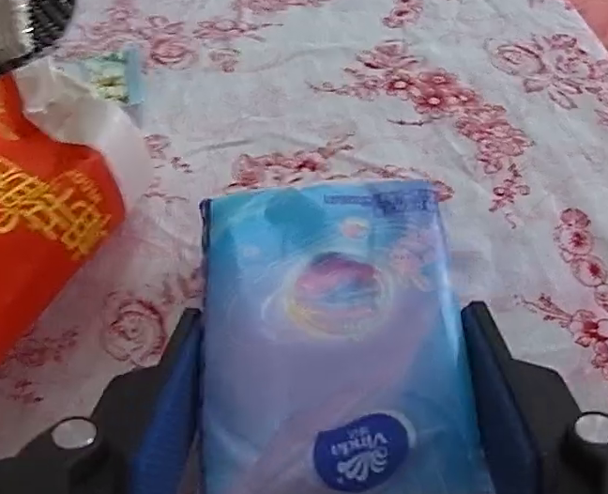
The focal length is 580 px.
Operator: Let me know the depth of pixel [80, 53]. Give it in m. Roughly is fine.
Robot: about 0.20 m
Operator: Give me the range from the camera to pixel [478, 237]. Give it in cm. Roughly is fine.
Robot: about 14 cm
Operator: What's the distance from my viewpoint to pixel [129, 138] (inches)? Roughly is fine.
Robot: about 5 in
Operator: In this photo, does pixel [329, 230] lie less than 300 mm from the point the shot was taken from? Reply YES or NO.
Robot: YES
